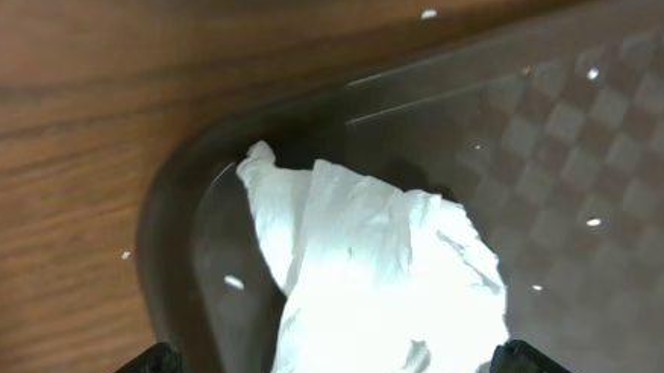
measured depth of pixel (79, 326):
17.8cm.
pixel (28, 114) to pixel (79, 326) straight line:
8.0cm.
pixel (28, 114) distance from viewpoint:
18.2cm.
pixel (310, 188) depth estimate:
15.4cm.
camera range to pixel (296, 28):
18.4cm.
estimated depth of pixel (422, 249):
14.8cm.
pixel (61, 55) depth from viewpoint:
18.3cm.
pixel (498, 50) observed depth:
18.1cm.
